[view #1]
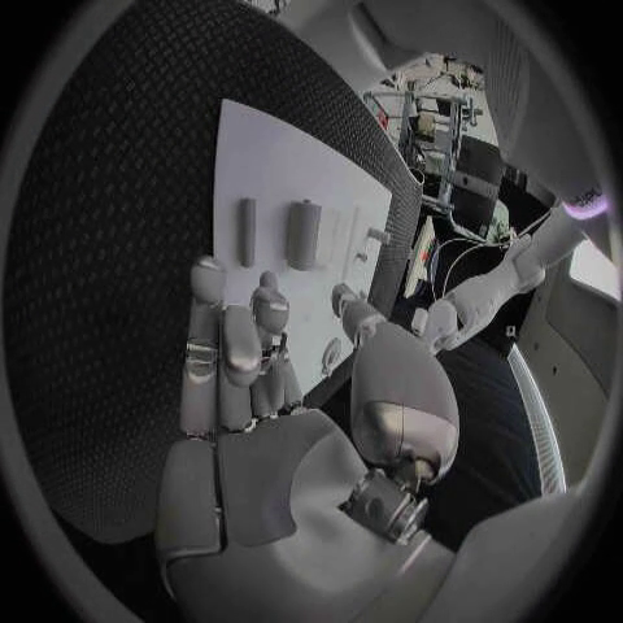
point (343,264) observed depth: 0.30 m
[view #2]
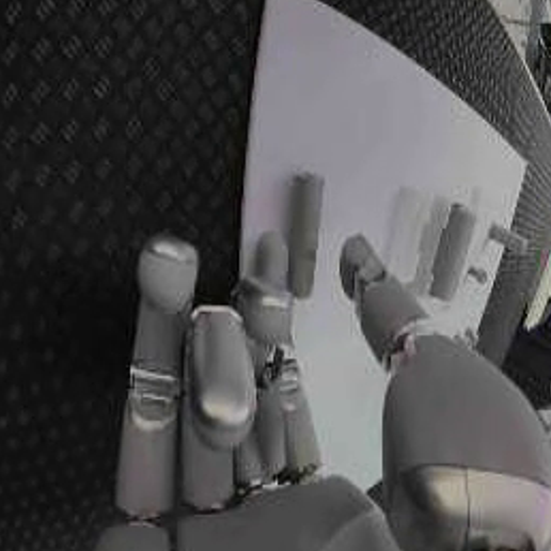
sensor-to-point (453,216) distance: 0.18 m
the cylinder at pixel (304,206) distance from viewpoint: 0.13 m
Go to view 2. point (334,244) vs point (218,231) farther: point (334,244)
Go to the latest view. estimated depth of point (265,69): 0.11 m
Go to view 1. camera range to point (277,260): 0.20 m
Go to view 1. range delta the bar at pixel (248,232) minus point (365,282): -0.26 m
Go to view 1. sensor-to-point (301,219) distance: 0.17 m
